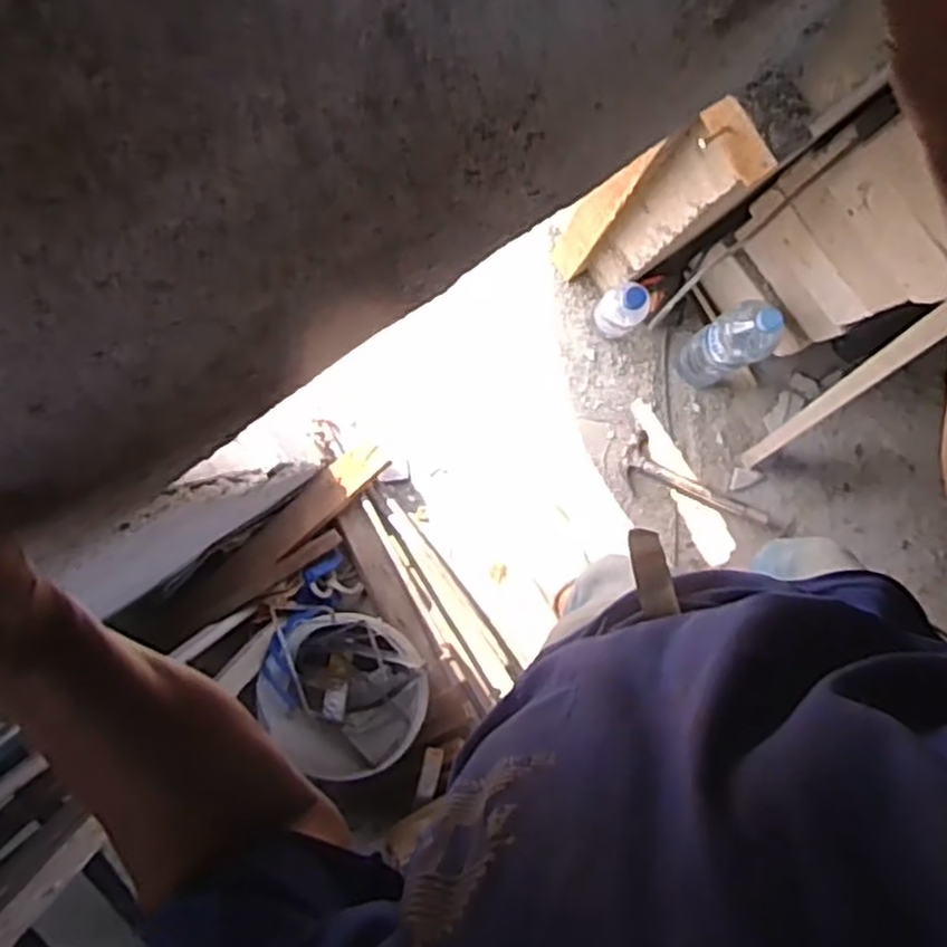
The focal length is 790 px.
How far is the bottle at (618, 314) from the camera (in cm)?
123.6
